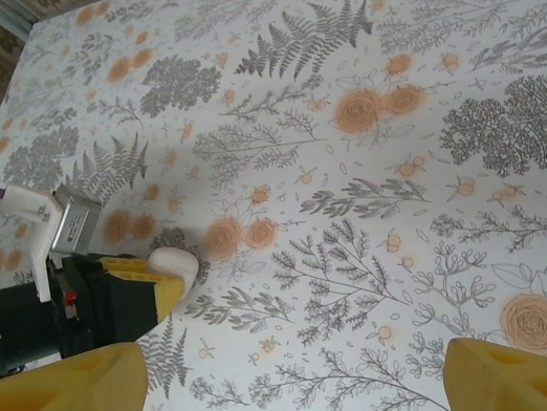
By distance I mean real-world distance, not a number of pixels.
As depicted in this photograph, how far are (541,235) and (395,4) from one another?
10.15 inches

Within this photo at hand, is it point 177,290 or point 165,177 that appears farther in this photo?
point 165,177

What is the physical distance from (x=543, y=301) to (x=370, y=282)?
11.5 centimetres

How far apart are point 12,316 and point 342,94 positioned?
318 mm

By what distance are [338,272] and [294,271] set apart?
1.54 inches

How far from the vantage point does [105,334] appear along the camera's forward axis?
0.309m

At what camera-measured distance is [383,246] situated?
0.319 metres

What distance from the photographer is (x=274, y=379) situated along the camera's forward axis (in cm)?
32.3

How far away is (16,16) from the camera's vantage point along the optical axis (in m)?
0.776

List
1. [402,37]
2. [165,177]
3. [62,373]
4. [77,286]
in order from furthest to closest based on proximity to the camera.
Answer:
[165,177] → [402,37] → [77,286] → [62,373]

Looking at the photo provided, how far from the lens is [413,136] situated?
0.338 meters

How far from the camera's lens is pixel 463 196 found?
30.2 cm

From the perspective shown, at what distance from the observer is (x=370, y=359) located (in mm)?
294

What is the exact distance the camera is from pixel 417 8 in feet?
1.243

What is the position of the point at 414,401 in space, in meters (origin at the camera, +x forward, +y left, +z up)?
(0.272, -0.096, -0.132)

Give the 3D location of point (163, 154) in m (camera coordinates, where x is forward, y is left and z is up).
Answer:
(0.471, 0.124, 0.058)

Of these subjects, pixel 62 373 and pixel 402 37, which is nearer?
pixel 62 373

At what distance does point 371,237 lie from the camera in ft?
1.066

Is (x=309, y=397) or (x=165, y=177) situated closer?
(x=309, y=397)

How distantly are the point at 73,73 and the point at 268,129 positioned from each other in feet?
1.265

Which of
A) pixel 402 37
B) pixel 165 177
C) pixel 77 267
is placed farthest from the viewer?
pixel 165 177

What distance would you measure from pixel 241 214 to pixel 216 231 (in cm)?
3.1

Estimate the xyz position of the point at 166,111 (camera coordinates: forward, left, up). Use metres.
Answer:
(0.495, 0.128, 0.112)
